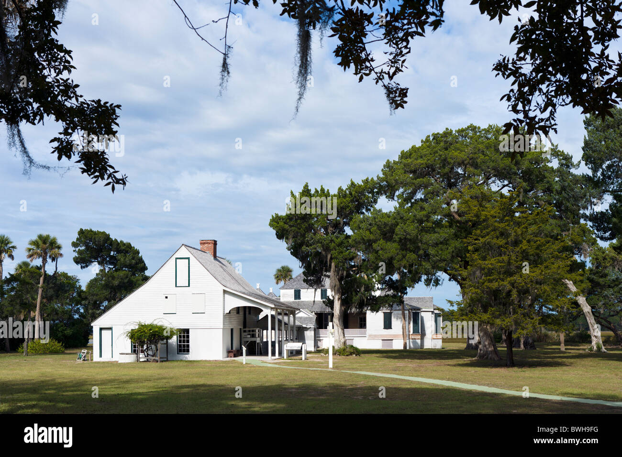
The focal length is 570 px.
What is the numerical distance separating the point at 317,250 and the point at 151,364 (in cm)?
1554

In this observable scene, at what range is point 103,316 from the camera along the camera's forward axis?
131 ft

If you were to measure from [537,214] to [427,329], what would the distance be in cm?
3591

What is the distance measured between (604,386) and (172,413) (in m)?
14.9

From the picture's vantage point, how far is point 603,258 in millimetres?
45938

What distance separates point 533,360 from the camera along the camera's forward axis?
117 ft

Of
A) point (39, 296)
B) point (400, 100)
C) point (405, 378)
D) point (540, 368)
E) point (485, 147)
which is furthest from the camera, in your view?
point (39, 296)

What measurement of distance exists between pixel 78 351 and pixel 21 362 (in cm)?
1989

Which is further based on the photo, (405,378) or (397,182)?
(397,182)

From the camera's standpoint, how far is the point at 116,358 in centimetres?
3928

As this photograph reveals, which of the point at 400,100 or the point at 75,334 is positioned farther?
the point at 75,334

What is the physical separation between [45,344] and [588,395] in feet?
158

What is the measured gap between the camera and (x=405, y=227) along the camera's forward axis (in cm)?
3672

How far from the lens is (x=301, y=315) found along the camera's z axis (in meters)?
60.0

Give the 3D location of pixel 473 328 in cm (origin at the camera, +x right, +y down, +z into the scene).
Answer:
(1270, 778, 4459)

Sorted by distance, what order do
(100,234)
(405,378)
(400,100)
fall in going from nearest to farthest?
(400,100)
(405,378)
(100,234)

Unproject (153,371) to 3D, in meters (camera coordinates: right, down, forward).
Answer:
(-7.61, 6.92, 27.62)

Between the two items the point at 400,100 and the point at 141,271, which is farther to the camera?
the point at 141,271

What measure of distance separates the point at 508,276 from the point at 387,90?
876 inches

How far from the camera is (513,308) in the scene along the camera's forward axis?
28.6 metres

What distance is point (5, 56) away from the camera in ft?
27.6

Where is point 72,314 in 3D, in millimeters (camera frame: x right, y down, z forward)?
(-29220, 10501, 69938)

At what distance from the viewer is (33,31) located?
9352mm
